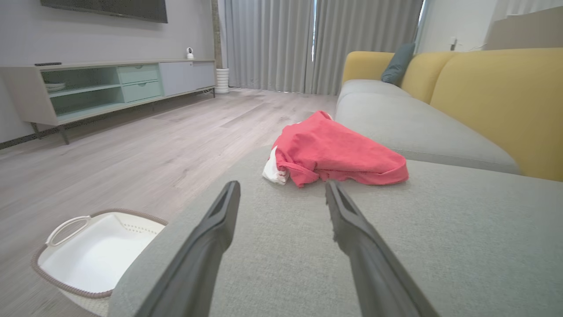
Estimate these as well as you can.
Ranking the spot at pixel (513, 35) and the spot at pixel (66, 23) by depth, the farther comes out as the spot at pixel (66, 23).
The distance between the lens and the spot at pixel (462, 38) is 1.7 metres.
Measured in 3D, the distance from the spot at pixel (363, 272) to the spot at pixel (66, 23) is 2.5 metres.
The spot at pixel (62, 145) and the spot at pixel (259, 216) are 1.8 metres apart.
